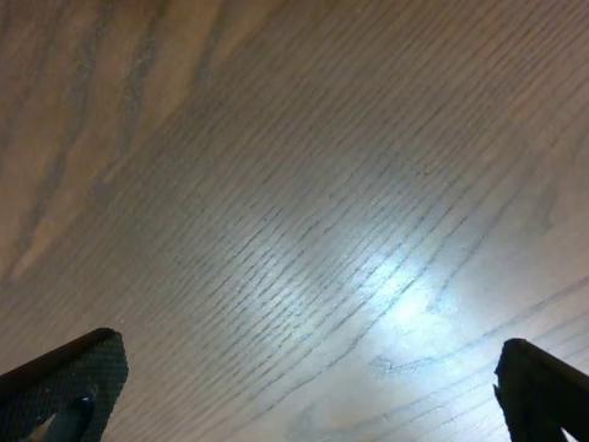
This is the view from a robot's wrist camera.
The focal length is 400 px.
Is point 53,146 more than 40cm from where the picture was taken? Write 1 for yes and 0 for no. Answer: 0
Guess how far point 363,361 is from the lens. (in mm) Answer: 244mm.
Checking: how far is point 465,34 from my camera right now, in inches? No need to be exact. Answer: 7in.
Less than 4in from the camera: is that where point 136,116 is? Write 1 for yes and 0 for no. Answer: 0
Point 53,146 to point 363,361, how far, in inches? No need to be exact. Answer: 8in.
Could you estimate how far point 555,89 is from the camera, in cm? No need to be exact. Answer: 18cm.
